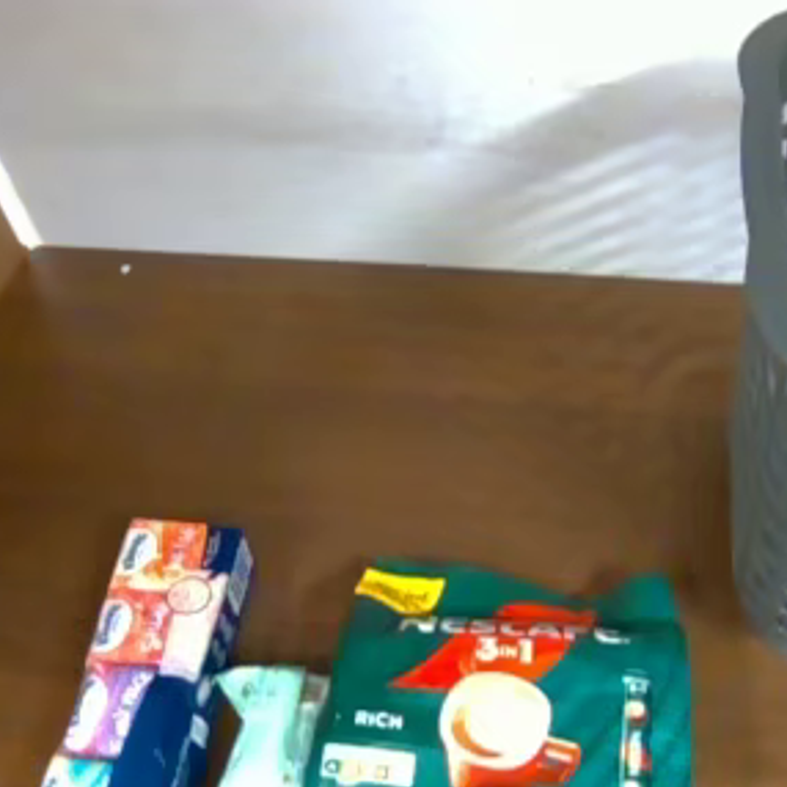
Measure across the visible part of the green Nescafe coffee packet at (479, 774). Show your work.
Real size ≈ 19.2 cm
Edges: (309, 770), (689, 779)
Apparent size = sqrt((689 - 309)^2 + (779 - 770)^2) = 380 px
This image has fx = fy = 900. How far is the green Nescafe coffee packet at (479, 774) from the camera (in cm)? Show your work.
Distance = focal length * real size / apparent size = 900 * 19.2 / 380 = 45.5 cm
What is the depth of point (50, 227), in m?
0.832
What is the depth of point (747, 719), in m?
0.531
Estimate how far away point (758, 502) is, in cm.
44.3
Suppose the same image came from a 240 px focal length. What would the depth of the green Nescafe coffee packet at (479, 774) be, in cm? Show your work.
Distance = focal length * real size / apparent size = 240 * 19.2 / 380 = 12.1 cm
